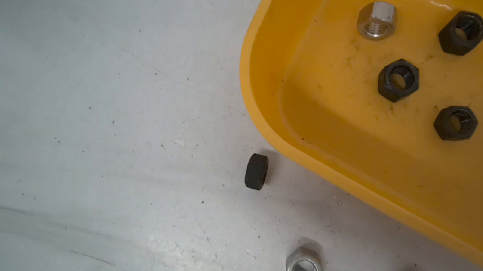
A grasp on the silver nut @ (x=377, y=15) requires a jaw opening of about 1.0 inches.
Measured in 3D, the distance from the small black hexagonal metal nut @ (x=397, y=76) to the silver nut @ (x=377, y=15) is 1.7 inches.
